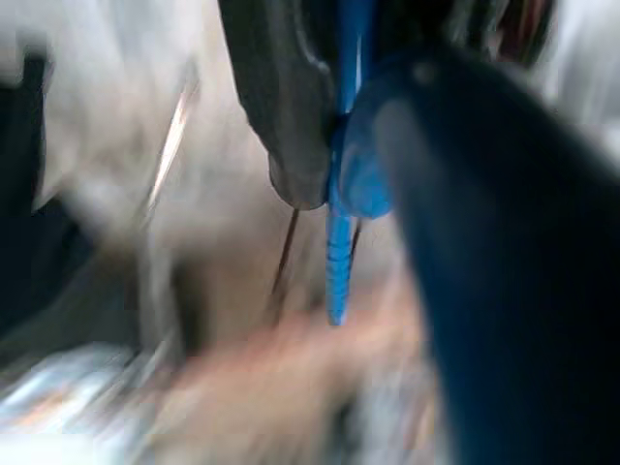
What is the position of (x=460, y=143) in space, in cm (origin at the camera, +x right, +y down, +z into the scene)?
(2.3, -1.4, 5.9)

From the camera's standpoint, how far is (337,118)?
7.1cm

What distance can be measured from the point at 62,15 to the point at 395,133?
1.04 metres

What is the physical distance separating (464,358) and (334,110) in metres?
0.05

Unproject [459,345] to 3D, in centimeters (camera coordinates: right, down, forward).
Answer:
(2.2, 1.6, 5.6)

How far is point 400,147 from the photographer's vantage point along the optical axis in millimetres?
63

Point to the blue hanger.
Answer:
[340,222]

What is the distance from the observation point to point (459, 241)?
5.7 centimetres

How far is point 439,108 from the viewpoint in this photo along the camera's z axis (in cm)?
6.0

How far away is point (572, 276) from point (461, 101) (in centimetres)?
3.0

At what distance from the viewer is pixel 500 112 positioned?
0.197ft

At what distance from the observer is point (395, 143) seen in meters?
0.06

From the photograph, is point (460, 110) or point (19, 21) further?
point (19, 21)

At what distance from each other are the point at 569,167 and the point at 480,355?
30 mm

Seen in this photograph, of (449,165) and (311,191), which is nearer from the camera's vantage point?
(449,165)

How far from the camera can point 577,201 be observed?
5.3cm

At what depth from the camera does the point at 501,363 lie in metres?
0.05

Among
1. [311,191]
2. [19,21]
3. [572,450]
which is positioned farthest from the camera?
[19,21]
